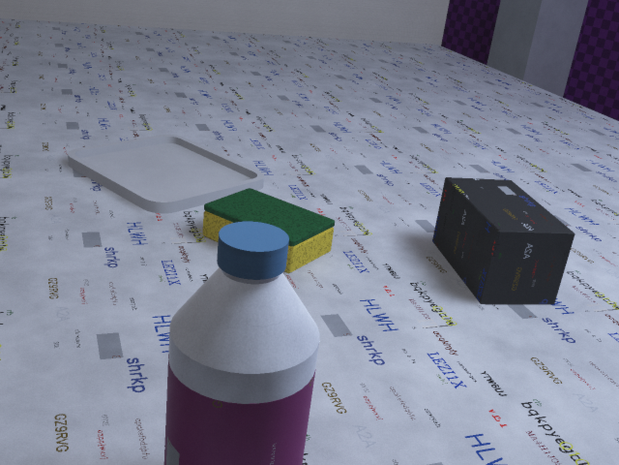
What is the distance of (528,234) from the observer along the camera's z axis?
0.574 meters

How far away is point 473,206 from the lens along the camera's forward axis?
2.008 ft

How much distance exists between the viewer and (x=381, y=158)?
0.924 m

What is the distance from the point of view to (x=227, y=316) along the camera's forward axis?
0.298 metres

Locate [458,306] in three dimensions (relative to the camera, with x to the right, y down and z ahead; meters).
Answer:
(0.123, 0.061, 0.588)

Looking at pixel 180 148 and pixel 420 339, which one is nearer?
pixel 420 339

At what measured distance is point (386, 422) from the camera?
442 mm

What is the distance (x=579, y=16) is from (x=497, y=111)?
154.9 cm

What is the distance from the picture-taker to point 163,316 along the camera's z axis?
0.523 meters

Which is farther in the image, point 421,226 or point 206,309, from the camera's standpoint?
point 421,226

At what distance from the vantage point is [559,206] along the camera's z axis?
0.835 meters

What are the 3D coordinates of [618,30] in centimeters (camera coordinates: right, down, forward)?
(114.6, -74.8, 265.7)

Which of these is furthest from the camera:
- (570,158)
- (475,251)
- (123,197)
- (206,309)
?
(570,158)

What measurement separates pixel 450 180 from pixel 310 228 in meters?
0.144

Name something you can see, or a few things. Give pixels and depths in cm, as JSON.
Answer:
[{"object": "tray", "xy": [164, 171], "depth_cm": 78.2}, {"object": "bottle", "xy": [242, 359], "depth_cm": 29.4}]

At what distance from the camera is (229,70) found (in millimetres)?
1293

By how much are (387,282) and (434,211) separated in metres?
0.188

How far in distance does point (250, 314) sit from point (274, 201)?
0.371 m
